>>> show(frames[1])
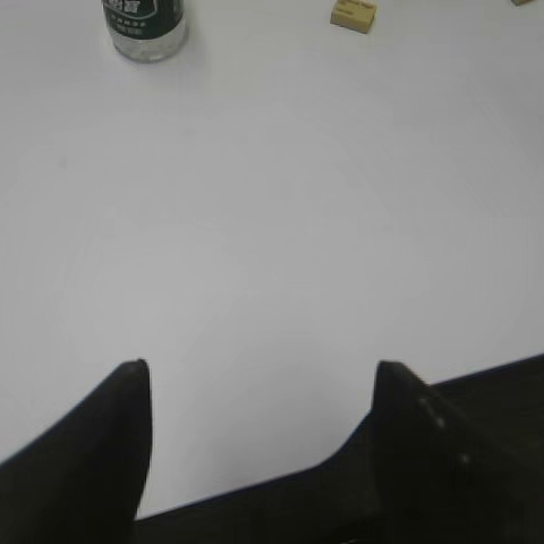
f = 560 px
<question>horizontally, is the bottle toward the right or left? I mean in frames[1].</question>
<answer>Left.</answer>
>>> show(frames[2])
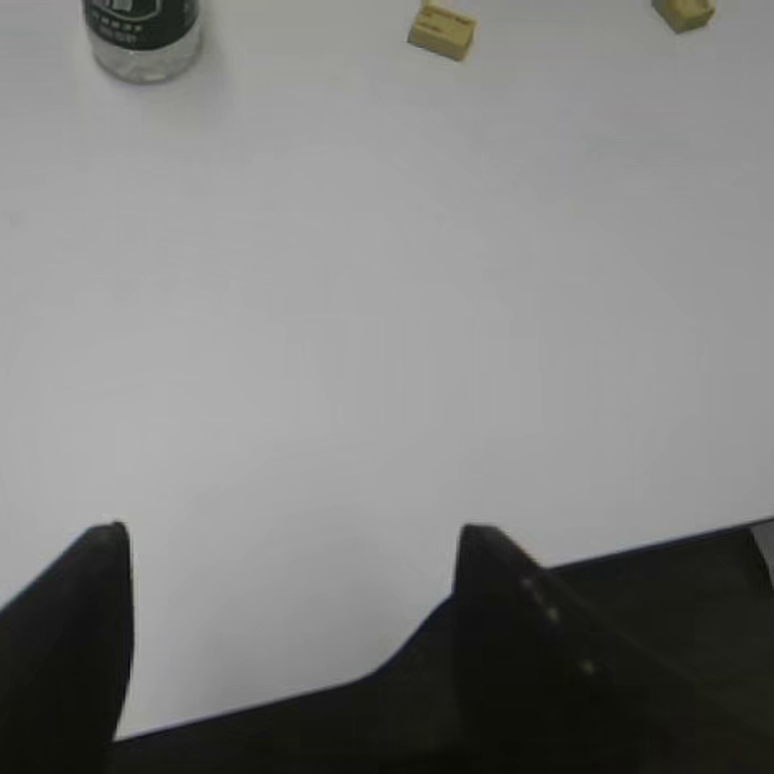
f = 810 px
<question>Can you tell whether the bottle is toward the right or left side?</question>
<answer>Left.</answer>
